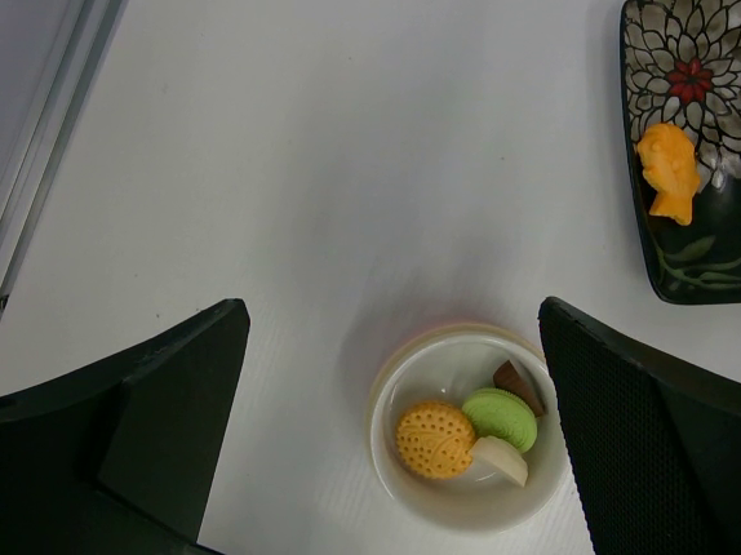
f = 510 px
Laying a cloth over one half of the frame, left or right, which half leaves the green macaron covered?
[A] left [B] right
B
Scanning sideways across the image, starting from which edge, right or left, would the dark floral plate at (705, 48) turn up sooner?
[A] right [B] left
A
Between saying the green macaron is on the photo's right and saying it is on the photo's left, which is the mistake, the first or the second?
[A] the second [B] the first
A
